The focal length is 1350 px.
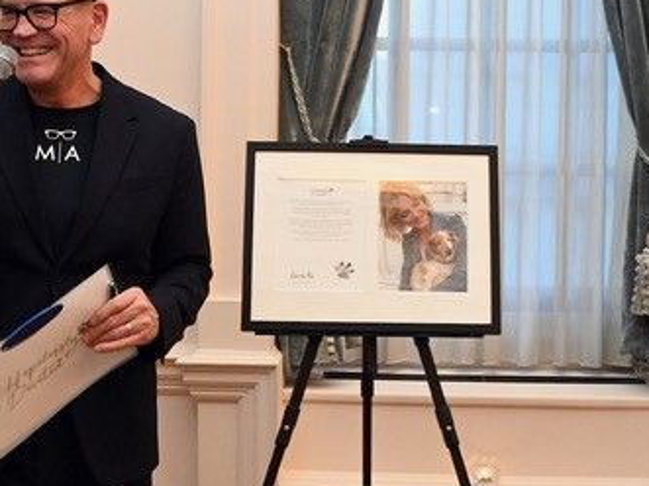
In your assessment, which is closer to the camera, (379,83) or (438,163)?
(438,163)

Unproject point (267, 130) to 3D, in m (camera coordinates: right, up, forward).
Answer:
(-0.17, 0.34, 4.04)

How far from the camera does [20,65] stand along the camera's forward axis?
2.37 metres

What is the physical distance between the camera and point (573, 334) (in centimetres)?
423

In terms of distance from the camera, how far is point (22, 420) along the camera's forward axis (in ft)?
7.44

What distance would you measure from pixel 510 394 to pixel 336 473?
0.58 meters

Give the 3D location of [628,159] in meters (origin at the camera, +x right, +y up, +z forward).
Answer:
(0.94, 0.26, 4.17)

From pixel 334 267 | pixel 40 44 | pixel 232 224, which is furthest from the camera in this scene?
pixel 232 224

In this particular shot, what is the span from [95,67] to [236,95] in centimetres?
146

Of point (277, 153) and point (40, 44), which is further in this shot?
point (277, 153)

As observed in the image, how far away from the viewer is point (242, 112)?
4016 millimetres

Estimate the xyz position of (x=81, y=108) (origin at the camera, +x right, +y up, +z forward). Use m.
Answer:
(-0.45, 0.25, 2.49)

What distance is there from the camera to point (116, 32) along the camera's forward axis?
408 cm

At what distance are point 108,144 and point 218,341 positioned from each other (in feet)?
5.36

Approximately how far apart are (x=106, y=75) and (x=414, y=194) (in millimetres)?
1086

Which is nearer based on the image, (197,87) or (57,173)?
(57,173)

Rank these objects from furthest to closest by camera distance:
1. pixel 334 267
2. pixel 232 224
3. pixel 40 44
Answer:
pixel 232 224 > pixel 334 267 > pixel 40 44

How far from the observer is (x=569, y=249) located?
421 centimetres

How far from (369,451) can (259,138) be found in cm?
105

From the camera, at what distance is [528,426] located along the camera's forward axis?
411 cm

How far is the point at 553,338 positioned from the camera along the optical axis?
4.23m

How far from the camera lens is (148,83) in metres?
4.09

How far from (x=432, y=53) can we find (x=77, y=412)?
216 centimetres
